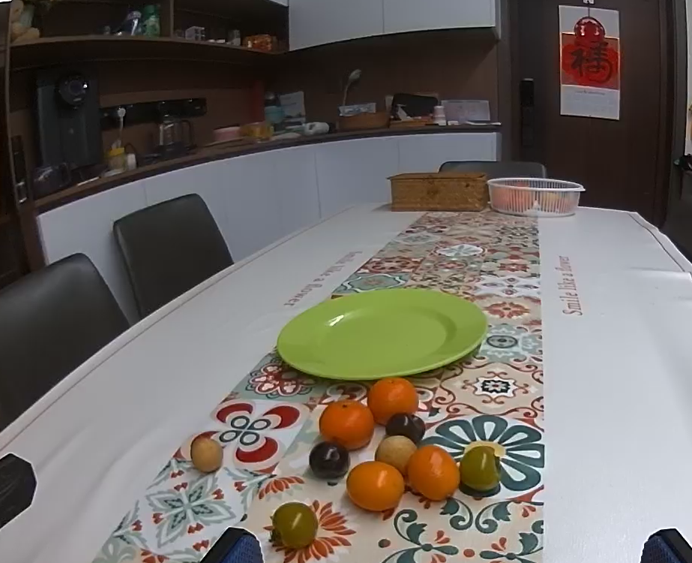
what is distance of the surface at [669, 179] to the camera
Round it.
2.0 meters
Give me the range from the camera to the surface at [625, 150]. Round it.
2.1 meters
Quick one: depth of the surface at [626, 214]? Round it.
1.1 meters
More than 0.7 meters between the camera and the surface at [218, 194]? Reply YES or NO.
YES
Can you estimate how far the surface at [218, 194] is from the surface at [569, 474]? Round it.
1.5 meters
